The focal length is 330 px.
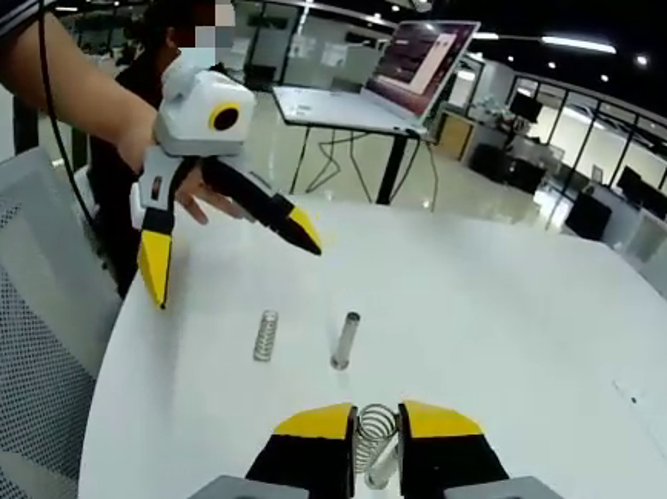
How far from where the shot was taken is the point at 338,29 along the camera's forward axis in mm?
4645

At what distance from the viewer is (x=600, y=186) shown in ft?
10.903

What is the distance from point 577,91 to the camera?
13.002 feet

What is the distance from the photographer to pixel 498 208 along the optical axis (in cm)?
328.9

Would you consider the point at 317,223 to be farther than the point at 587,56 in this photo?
No

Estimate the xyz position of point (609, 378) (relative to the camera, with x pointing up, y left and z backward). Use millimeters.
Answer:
(-174, -372, -298)

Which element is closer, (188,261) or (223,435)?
(223,435)

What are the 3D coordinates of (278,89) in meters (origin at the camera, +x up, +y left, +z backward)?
(0.394, 0.142, -0.732)

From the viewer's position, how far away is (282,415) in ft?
0.727

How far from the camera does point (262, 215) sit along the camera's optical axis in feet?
0.960

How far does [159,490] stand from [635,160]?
5774 mm

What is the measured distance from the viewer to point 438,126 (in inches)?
183.07

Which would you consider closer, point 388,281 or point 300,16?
point 388,281

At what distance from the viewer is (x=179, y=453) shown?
0.569 feet

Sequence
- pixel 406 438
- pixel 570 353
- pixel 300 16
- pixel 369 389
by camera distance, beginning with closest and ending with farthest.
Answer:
pixel 406 438 → pixel 369 389 → pixel 570 353 → pixel 300 16

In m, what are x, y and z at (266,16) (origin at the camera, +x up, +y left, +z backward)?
(3.942, 1.230, -4.403)

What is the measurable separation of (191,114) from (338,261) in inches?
10.38

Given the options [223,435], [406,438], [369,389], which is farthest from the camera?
[369,389]

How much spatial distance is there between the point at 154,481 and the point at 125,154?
26.2cm

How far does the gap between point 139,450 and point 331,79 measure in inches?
225.01

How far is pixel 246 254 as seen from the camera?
0.392 meters

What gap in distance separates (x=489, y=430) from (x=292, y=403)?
173 mm

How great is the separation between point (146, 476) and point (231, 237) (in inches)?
12.34
